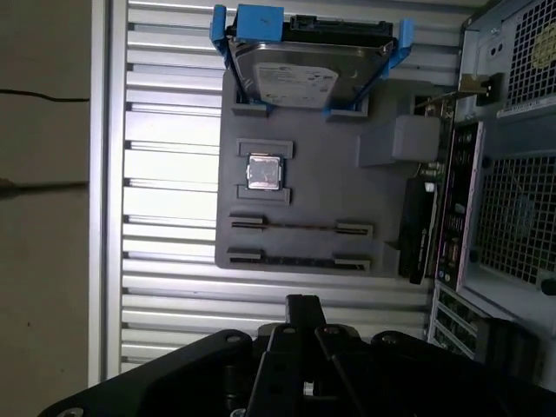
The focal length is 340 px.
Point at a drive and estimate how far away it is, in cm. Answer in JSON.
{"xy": [304, 78], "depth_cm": 25.4}
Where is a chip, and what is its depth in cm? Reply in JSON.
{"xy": [265, 172], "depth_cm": 34.2}
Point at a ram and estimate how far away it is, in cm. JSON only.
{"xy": [301, 226], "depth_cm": 35.7}
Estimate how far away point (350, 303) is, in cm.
37.7
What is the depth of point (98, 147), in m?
0.354
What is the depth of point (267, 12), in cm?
19.4
